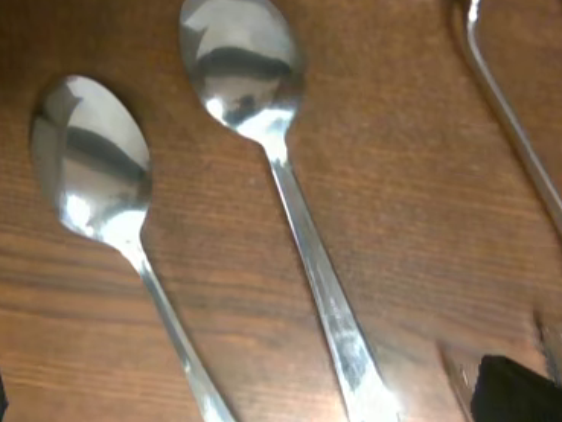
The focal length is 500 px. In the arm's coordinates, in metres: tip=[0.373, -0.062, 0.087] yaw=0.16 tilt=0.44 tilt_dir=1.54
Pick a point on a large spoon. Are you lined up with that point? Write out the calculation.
Large spoon: at (93, 154)
Spot straight below the gripper: (212, 290)
Gap right in the image: about -0.044 m
Gap up in the image: about 0.052 m
Image right, in the arm's axes = (cos(yaw), sin(yaw)) = (cos(0.16), sin(0.16)) = (0.987, 0.159)
Image up, in the arm's axes = (-sin(yaw), cos(yaw)) = (-0.159, 0.987)
Move = gap right * image right + gap up * image up = -0.044 * (0.987, 0.159) + 0.052 * (-0.159, 0.987) = (-0.052, 0.044) m
New position = tip + move = (0.373, -0.062) + (-0.052, 0.044) = (0.321, -0.018) m
Length of the move = sqrt((-0.052)^2 + 0.044^2) = 0.068 m
Lined up (within 0.02 m)? 0.068 >= 0.02, so no
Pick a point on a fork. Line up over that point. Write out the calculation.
Fork: at (512, 124)
Spot straight below the gripper: (212, 290)
Gap right in the image: about 0.120 m
Gap up in the image: about 0.066 m
Image right, in the arm's axes = (cos(yaw), sin(yaw)) = (cos(0.16), sin(0.16)) = (0.987, 0.159)
Image up, in the arm's axes = (-sin(yaw), cos(yaw)) = (-0.159, 0.987)
Move = gap right * image right + gap up * image up = 0.120 * (0.987, 0.159) + 0.066 * (-0.159, 0.987) = (0.108, 0.084) m
New position = tip + move = (0.373, -0.062) + (0.108, 0.084) = (0.481, 0.022) m
Length of the move = sqrt(0.108^2 + 0.084^2) = 0.137 m
Lined up to begin with (within 0.02 m)? 0.137 >= 0.02, so no
